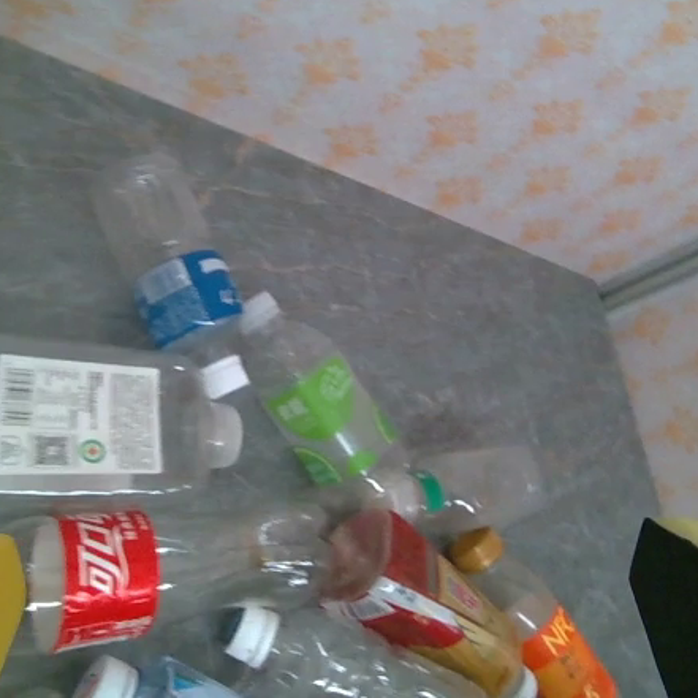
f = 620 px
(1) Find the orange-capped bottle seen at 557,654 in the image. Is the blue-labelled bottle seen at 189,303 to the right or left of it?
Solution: left
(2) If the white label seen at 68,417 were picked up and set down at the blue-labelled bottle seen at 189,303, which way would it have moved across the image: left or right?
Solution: right
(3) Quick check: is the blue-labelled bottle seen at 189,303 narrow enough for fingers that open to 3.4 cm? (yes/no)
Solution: No.
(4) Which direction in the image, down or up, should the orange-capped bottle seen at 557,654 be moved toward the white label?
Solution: up
